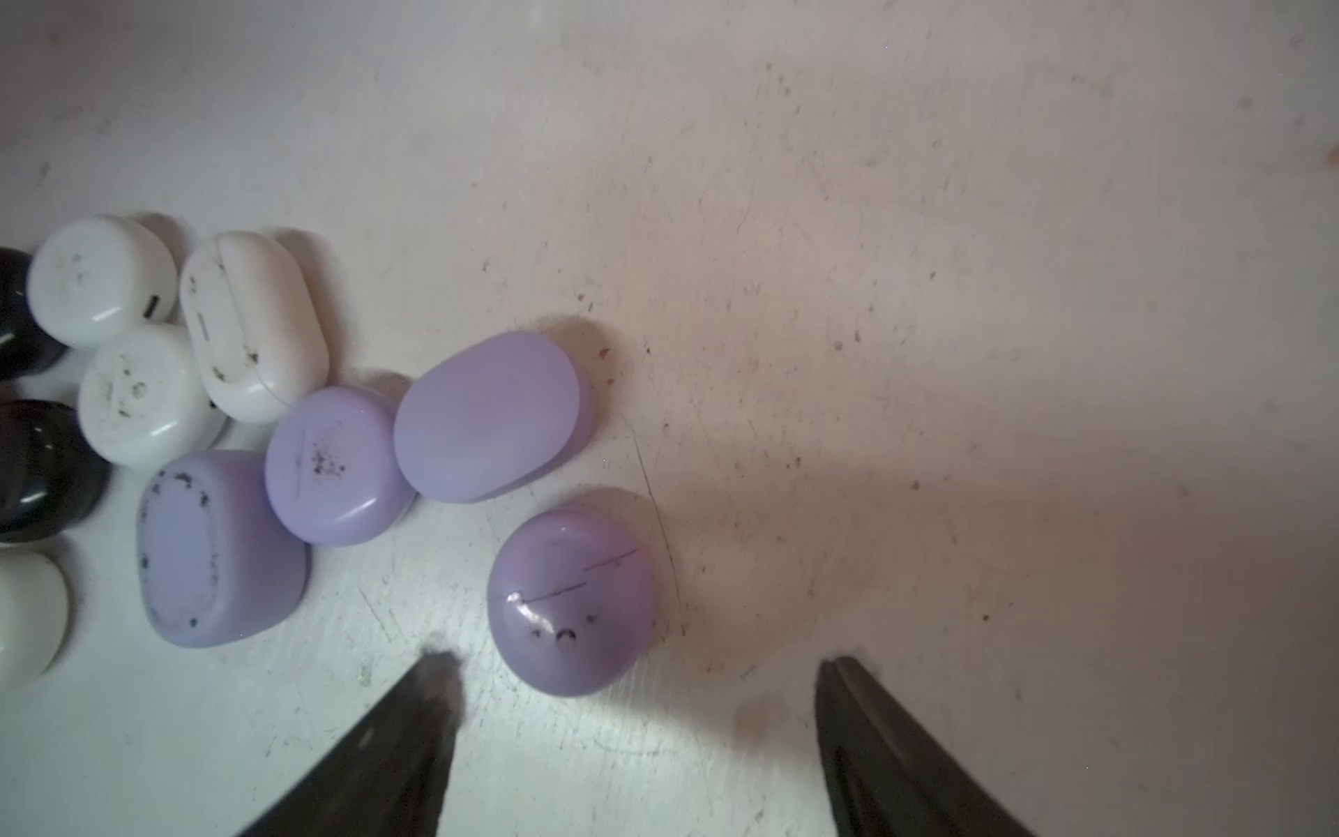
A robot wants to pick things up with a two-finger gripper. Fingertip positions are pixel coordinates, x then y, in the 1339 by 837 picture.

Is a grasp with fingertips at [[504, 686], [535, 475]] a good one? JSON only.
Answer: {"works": false, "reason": "blocked"}

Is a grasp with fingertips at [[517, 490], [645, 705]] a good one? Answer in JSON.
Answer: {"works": false, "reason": "blocked"}

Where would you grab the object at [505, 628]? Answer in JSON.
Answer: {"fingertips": [[459, 590], [704, 598]]}

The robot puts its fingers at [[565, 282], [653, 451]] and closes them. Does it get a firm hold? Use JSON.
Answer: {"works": false, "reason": "slips"}

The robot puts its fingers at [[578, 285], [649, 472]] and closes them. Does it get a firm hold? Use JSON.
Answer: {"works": false, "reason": "slips"}

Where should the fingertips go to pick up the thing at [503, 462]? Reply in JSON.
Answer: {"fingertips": [[481, 333], [545, 520]]}

